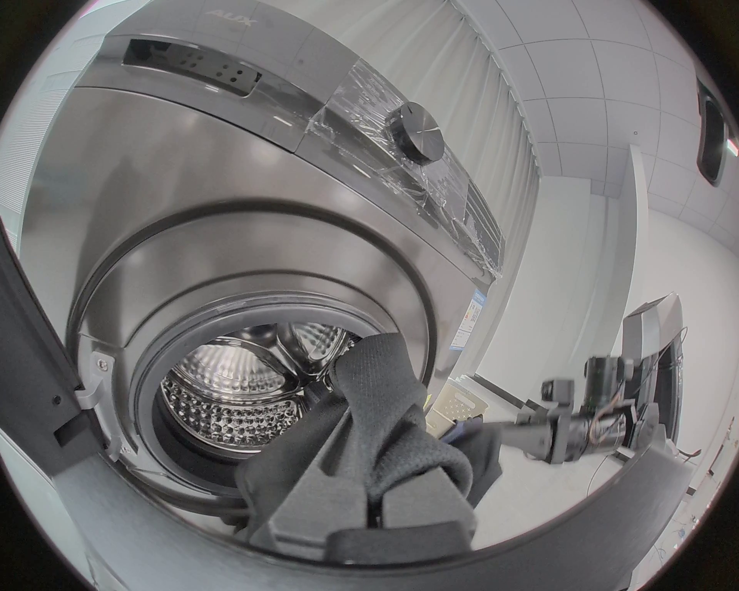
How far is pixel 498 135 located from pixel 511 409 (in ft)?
8.17

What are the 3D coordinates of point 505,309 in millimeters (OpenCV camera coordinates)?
(1549, 164, 1997)

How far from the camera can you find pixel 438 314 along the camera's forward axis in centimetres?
26.1

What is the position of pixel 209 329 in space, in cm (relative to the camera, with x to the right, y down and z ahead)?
(-11.5, 2.5, 11.8)

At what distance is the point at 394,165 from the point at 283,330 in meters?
0.42

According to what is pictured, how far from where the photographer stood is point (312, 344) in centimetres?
52.0

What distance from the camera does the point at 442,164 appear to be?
183 mm

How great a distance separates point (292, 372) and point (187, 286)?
46.5 cm

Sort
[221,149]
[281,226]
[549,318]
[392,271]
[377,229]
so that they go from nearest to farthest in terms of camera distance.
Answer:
1. [221,149]
2. [281,226]
3. [377,229]
4. [392,271]
5. [549,318]

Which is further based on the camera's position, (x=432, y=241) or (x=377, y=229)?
(x=432, y=241)

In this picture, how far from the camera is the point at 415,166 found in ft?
0.52

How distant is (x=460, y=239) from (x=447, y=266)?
3.8 centimetres

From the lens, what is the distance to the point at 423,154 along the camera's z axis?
0.14 m

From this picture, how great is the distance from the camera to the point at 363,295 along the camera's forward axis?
0.20 meters

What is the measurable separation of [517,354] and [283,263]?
2.45 meters

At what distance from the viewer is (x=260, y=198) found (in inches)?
4.37

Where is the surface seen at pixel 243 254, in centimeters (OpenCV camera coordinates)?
(-8.9, -2.8, 12.4)

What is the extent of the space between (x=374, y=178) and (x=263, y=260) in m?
0.11

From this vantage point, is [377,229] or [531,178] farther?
[531,178]

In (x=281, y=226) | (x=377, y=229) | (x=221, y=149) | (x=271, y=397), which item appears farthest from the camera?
(x=271, y=397)

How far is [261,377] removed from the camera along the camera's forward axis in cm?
46.4

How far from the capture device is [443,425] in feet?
1.75

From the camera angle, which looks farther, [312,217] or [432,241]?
[432,241]
